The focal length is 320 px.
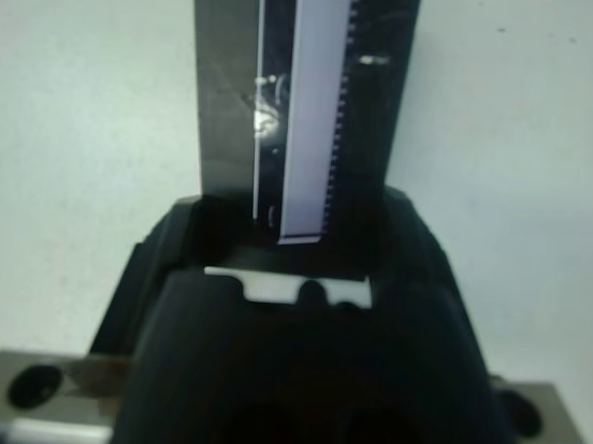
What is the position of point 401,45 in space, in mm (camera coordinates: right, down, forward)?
(26, -44, 79)

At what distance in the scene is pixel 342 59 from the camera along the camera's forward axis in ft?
0.262

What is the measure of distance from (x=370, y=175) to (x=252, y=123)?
3.6cm

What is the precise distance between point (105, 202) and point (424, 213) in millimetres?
132

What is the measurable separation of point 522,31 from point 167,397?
187 mm

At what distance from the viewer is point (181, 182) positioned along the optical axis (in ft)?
0.416

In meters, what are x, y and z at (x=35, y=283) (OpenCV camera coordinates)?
(-0.103, 0.024, 0.121)

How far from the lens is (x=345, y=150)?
0.089 meters

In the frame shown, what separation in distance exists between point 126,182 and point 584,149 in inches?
7.93

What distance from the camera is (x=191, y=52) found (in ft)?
0.409

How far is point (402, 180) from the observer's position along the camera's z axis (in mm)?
137

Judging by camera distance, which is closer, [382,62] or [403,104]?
[382,62]

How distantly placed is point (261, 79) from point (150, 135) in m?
0.065

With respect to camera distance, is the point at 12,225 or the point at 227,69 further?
the point at 12,225

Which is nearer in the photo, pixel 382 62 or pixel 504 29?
pixel 382 62

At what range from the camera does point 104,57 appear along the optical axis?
0.396 feet

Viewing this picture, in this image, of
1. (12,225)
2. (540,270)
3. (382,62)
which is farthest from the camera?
(540,270)

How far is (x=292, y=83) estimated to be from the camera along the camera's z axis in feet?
0.269

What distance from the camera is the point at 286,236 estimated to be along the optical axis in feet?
0.326

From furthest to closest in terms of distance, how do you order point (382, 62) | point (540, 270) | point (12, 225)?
1. point (540, 270)
2. point (12, 225)
3. point (382, 62)

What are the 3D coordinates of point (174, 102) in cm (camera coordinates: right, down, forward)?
(-4.9, -4.8, 12.5)

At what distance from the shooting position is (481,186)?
14.2 cm

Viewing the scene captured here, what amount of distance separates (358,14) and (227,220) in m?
0.065
